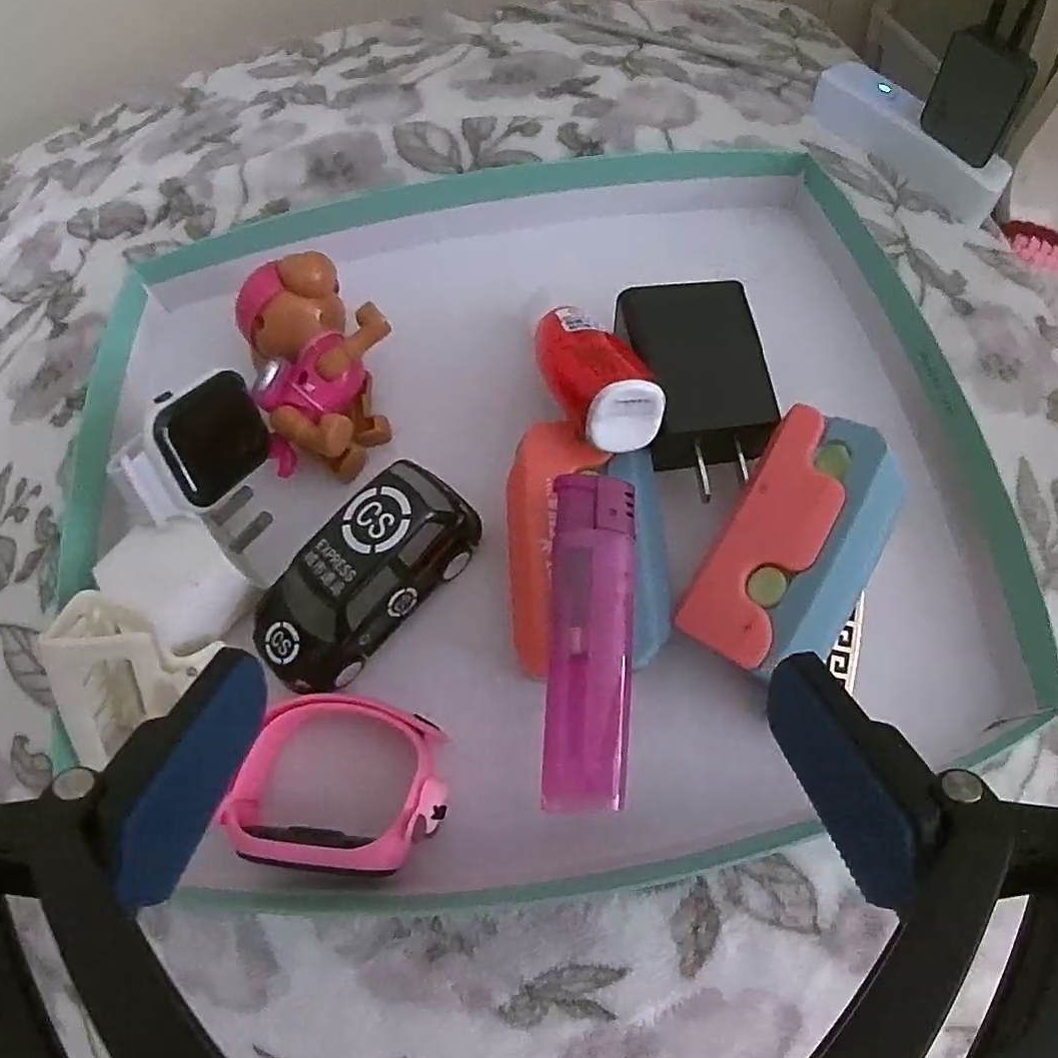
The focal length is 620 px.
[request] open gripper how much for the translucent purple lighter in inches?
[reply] 0.7 in
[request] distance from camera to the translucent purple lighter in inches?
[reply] 5.6 in
